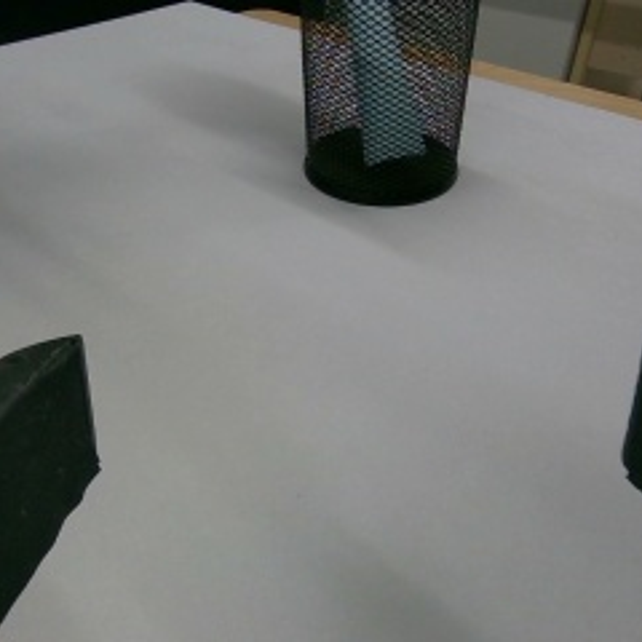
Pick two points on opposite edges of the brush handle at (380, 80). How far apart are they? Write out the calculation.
Actual span ~ 2.1 cm
Opposite edges: (358, 83), (406, 77)
Span in the image = sqrt((406 - 358)**2 + (83 - 77)**2) = 48 px
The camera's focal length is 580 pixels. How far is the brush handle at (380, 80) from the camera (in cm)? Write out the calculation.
Distance = focal length * actual span / span in the image = 580 * 2.1 / 48 = 25.4 cm
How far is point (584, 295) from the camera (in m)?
0.235
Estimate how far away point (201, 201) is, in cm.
29.6
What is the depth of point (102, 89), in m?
0.418
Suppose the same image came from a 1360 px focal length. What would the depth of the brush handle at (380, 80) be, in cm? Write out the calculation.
Distance = focal length * actual span / span in the image = 1360 * 2.1 / 48 = 59.5 cm
